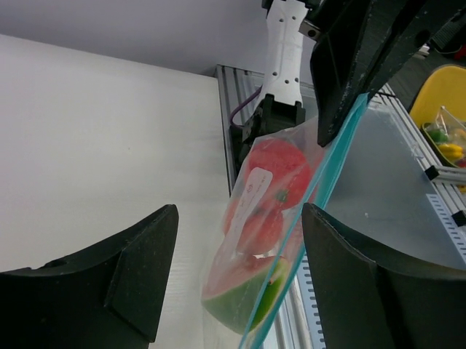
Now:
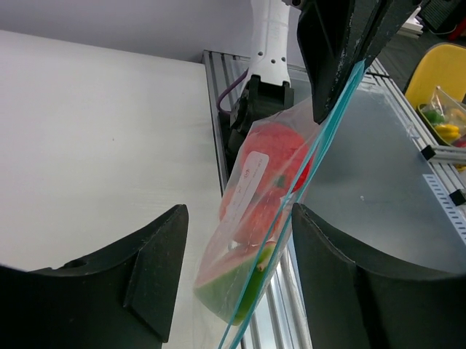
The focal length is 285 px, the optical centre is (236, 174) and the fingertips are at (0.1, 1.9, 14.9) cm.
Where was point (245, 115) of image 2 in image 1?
[258, 133]
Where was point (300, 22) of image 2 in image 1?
[314, 51]
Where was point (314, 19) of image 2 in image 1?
[326, 50]
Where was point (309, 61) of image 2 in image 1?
[319, 89]
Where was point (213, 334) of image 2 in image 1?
[226, 346]
